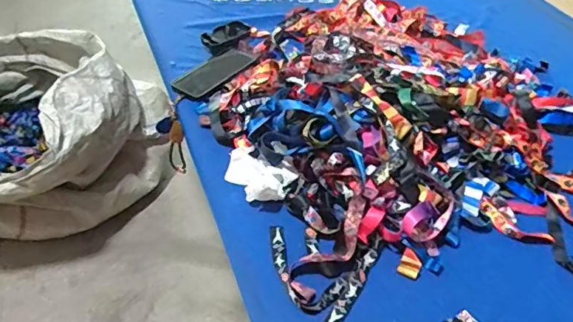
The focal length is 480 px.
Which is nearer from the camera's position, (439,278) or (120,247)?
(439,278)

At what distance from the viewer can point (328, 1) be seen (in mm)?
1199

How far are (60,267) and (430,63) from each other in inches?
46.35

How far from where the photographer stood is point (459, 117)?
76.5 cm

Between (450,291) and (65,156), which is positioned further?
(65,156)

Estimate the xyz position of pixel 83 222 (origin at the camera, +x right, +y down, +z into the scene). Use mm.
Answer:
(-612, 184, 1421)

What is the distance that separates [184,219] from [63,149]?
482 millimetres

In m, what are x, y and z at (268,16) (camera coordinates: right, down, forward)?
(-0.044, -0.339, 1.125)

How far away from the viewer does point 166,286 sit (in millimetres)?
1429

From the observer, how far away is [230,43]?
98.9cm

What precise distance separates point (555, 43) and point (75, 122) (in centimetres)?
121.7

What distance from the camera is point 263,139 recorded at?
2.433ft

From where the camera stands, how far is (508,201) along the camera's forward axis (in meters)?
0.74

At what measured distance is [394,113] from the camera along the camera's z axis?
736 mm

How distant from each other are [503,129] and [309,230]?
35.8 cm

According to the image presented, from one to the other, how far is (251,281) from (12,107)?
1313 mm

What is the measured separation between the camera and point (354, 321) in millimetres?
593

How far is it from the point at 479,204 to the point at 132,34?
2209 millimetres

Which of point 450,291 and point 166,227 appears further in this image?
point 166,227

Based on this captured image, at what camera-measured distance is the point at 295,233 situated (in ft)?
2.20

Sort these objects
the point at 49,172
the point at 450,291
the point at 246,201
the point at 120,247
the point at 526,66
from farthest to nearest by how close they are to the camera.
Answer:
1. the point at 120,247
2. the point at 49,172
3. the point at 526,66
4. the point at 246,201
5. the point at 450,291

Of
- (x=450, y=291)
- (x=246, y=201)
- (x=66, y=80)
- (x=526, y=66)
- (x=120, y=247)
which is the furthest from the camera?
(x=120, y=247)

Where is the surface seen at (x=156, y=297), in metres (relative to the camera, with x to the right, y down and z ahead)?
(-0.366, 0.384, 1.344)
